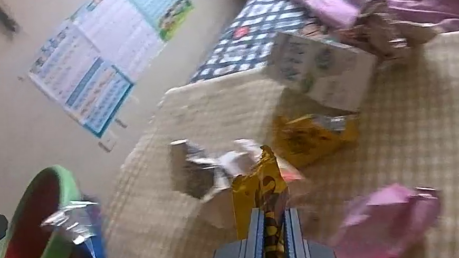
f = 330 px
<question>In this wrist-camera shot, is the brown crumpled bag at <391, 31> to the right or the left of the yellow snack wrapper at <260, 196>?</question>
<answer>Right</answer>
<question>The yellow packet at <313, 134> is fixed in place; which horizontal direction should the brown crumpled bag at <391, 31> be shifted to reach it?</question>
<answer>Left</answer>
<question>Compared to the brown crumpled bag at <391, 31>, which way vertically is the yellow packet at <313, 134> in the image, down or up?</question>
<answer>Down</answer>
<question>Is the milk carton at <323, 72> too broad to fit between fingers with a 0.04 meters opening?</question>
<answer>Yes</answer>
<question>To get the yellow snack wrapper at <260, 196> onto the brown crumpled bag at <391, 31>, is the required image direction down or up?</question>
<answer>Up</answer>
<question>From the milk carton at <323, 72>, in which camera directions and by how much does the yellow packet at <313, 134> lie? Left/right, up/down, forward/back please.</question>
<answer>Left 0.010 meters; down 0.053 meters; back 0.009 meters</answer>
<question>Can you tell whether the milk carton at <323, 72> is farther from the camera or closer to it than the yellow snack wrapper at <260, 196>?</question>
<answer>Farther</answer>
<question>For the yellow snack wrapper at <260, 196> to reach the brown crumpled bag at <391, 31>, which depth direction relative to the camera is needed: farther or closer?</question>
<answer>Farther</answer>
